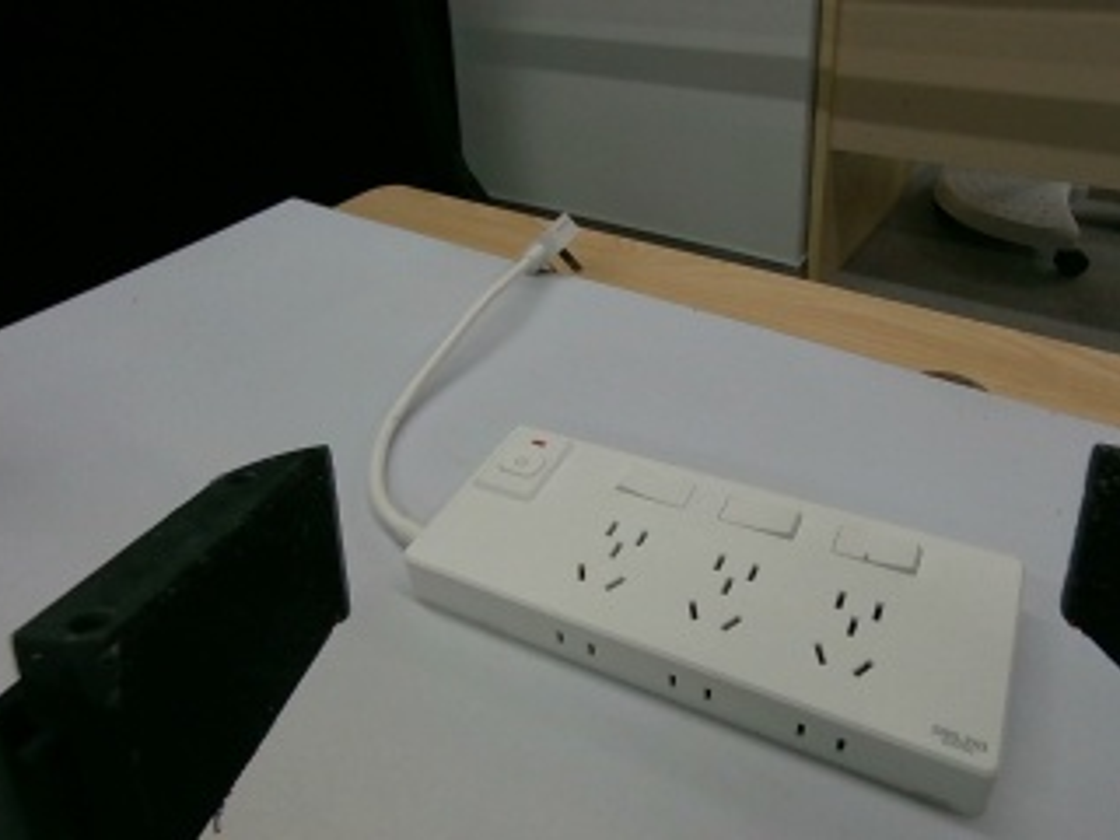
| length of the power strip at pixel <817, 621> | 0.208 meters. |
